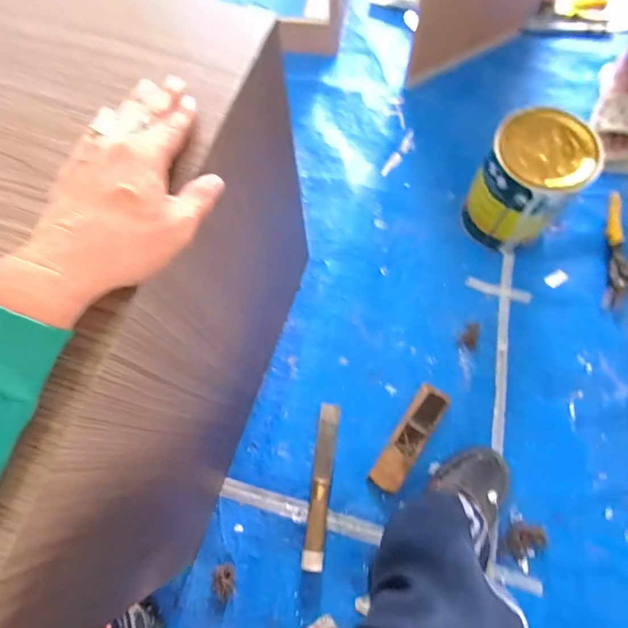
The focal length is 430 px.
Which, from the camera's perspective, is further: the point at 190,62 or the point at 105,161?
the point at 190,62

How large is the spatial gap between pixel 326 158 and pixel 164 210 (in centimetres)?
70.1

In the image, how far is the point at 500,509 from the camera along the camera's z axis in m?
0.688

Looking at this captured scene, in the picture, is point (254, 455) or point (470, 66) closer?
point (254, 455)

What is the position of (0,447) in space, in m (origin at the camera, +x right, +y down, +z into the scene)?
(-0.181, 0.077, 0.247)

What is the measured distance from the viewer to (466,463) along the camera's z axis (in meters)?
0.676

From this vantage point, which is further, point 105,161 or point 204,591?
point 204,591

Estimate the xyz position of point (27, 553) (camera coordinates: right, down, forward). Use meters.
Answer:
(-0.182, 0.152, 0.272)

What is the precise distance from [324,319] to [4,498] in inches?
23.14

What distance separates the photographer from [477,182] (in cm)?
79.5

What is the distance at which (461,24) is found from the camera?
87.8 centimetres

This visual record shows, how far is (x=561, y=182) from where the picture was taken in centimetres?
65.4

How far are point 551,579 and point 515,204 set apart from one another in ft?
1.961

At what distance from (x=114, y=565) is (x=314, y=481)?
1.184ft

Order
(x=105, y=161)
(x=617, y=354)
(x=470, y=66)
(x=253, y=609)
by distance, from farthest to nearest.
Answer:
1. (x=470, y=66)
2. (x=617, y=354)
3. (x=253, y=609)
4. (x=105, y=161)

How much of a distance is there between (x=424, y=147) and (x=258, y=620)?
932mm

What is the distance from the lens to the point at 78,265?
255mm

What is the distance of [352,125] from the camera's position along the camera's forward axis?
94.9 cm

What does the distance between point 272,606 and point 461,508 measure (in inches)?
14.03

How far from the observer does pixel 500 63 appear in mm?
1013

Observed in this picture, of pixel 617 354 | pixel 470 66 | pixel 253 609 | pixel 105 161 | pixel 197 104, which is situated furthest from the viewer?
pixel 470 66

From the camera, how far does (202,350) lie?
0.478 m

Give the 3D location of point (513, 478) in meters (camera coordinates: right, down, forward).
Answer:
(0.331, 0.273, 0.713)
